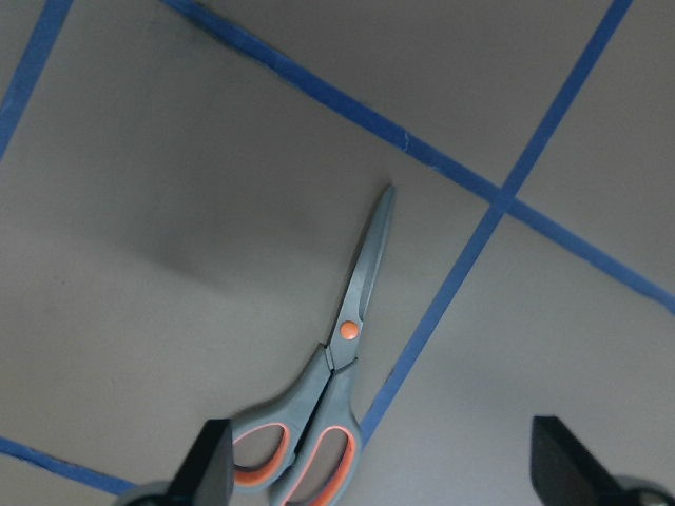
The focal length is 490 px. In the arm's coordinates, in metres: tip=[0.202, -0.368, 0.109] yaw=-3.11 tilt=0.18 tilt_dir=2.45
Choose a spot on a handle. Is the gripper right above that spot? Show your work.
Handle: pixel (333, 415)
Going straight down, the gripper lands at: (335, 314)
Offset right in the image ~ -0.002 m
Offset up in the image ~ -0.059 m
Image right, in the arm's axes = (cos(yaw), sin(yaw)) = (cos(-3.11), sin(-3.11)) = (-1.000, -0.032)
Image up, in the arm's axes = (-sin(yaw), cos(yaw)) = (0.032, -1.000)
Move = offset right * image right + offset up * image up = -0.002 * (-1.000, -0.032) + (-0.059) * (0.032, -1.000) = (0.000, 0.059) m
New position = tip + move = (0.202, -0.368) + (0.000, 0.059) = (0.202, -0.309) m
Distance to move = sqrt(0.000**2 + 0.059**2) = 0.059 m
Lined up (within 0.02 m)? 0.059 >= 0.02, so no
